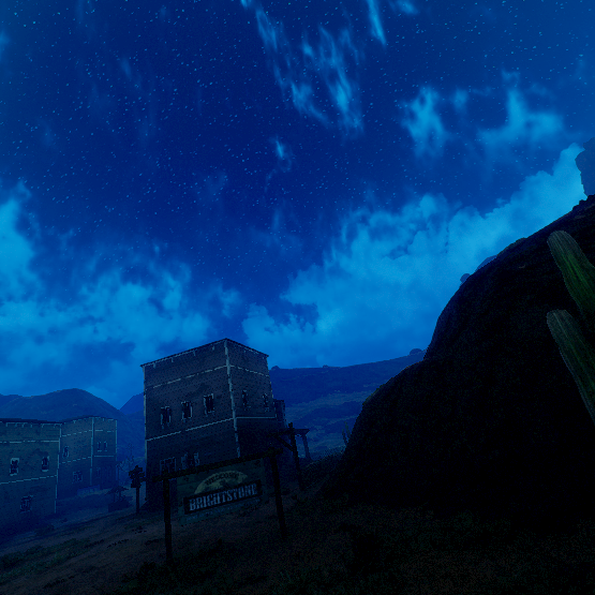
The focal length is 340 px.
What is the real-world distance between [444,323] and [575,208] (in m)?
6.30

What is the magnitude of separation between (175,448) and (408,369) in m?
21.7

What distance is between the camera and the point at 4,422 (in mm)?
37576

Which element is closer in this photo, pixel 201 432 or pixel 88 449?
pixel 201 432

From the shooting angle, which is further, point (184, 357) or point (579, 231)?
point (184, 357)

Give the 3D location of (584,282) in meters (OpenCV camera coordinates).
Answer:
(3.91, -0.19, 4.64)

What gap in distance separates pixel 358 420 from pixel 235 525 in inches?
233

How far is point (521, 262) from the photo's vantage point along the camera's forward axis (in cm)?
974

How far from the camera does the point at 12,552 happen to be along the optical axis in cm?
1951

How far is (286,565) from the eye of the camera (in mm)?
6942

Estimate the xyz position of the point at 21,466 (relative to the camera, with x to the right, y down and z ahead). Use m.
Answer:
(-30.52, 18.83, 38.24)

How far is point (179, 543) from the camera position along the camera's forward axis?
1166 centimetres

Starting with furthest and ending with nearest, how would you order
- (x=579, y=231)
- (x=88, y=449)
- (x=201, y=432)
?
(x=88, y=449) > (x=201, y=432) > (x=579, y=231)

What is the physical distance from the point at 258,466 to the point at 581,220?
1237 cm

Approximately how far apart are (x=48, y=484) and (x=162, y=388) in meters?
26.6

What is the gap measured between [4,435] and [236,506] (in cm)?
4208

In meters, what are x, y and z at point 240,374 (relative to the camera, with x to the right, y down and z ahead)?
(-4.72, 6.44, 28.43)

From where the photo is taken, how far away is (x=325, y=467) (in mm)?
21219

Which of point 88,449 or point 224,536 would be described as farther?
point 88,449

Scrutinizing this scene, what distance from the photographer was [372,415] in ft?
40.8

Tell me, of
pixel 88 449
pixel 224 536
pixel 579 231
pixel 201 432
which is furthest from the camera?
pixel 88 449

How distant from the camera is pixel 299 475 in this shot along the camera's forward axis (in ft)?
53.7

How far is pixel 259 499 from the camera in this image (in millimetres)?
9350
